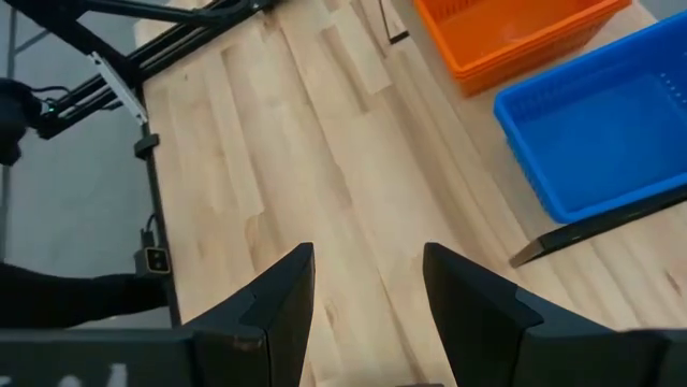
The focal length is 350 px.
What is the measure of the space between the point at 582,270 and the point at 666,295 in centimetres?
8.2

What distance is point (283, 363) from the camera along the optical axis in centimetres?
7.0

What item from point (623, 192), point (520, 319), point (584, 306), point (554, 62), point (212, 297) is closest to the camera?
point (520, 319)

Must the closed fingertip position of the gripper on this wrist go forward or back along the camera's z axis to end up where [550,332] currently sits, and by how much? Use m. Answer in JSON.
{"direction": "back", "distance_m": 0.054}

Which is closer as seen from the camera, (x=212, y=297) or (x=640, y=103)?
(x=640, y=103)

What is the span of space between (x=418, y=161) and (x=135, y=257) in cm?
47.8

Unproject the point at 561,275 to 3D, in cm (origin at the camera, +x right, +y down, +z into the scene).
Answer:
(27.1, 9.8, 42.4)

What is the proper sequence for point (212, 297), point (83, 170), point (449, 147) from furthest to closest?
point (83, 170) → point (212, 297) → point (449, 147)

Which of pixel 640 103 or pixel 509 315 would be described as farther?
pixel 640 103

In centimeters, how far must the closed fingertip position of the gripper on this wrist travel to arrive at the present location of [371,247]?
40.1

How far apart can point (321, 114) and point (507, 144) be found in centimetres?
29.6

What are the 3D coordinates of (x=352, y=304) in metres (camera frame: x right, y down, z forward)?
(0.015, 0.153, 0.491)

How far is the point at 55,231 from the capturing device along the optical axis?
1.844 metres

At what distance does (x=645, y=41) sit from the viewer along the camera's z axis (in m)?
0.267

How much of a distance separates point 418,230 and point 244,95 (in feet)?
1.368

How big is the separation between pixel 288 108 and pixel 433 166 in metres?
0.279

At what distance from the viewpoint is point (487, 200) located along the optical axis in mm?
474

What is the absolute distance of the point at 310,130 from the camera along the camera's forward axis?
592 mm

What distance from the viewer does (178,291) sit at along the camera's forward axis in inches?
23.01

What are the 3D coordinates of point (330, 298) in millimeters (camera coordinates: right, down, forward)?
(-17, 148, 503)

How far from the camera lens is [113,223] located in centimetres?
173.3

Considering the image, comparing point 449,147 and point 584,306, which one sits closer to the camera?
point 584,306

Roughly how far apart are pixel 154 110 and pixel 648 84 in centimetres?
79.4

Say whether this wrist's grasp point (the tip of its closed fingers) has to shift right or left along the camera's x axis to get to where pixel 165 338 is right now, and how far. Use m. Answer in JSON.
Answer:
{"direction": "left", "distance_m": 0.028}

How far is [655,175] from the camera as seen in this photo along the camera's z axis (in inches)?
11.25

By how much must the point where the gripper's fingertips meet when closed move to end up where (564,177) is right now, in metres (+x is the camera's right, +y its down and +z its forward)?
(0.188, -0.035, 0.199)

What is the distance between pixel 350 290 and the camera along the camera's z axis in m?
0.497
